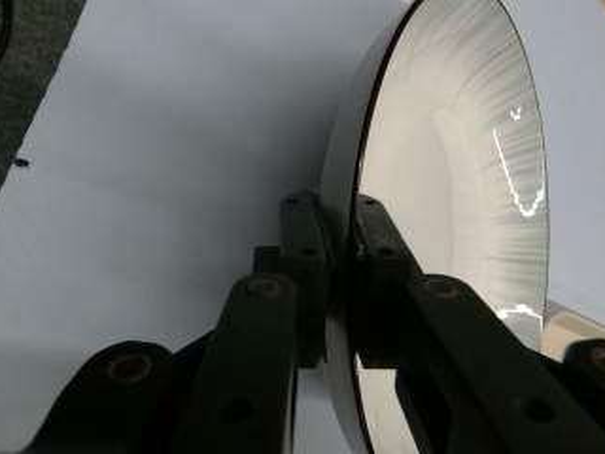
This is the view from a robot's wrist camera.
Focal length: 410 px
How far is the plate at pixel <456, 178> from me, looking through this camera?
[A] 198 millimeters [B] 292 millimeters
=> A
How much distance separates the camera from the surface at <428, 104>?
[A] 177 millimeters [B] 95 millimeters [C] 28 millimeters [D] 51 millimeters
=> A
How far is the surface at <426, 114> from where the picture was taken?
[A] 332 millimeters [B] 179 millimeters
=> B
